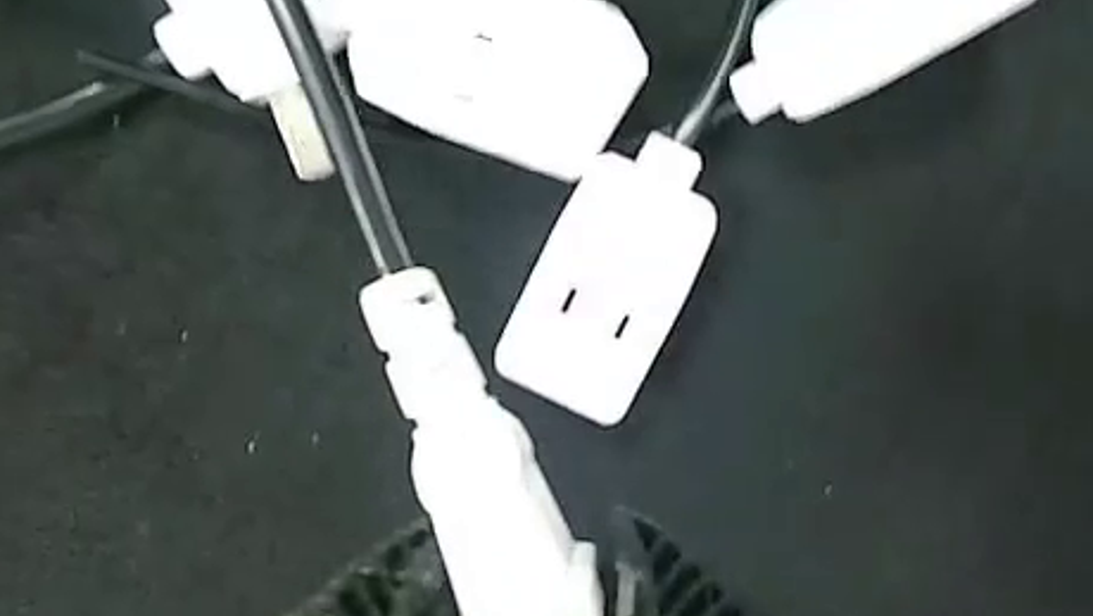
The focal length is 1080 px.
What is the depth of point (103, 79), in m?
0.216
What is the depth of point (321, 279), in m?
0.231
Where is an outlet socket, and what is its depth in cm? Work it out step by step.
Pixel: (607, 286)
Edge pixels: (551, 401), (679, 146)
Apparent size = sqrt((679 - 551)^2 + (401 - 146)^2) = 285 px
Actual size: about 5.7 cm
Depth = focal length * actual size / apparent size = 1080 * 5.7 / 285 = 21.6 cm
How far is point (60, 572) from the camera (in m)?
0.247
